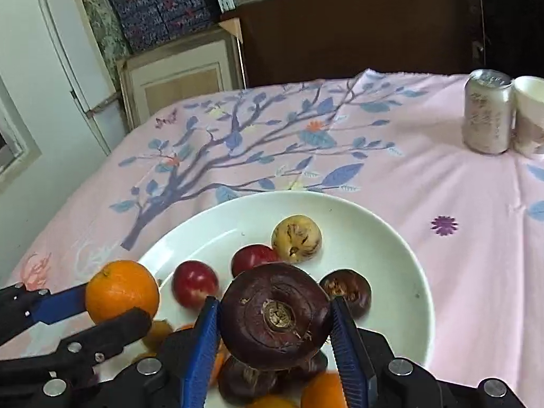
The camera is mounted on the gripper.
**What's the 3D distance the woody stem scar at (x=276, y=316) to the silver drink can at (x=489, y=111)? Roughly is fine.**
34 centimetres.

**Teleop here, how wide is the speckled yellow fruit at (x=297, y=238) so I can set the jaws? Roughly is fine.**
4 centimetres.

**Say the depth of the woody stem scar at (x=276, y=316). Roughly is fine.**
11 centimetres.

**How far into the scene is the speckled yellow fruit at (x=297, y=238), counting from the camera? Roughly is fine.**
26 centimetres.

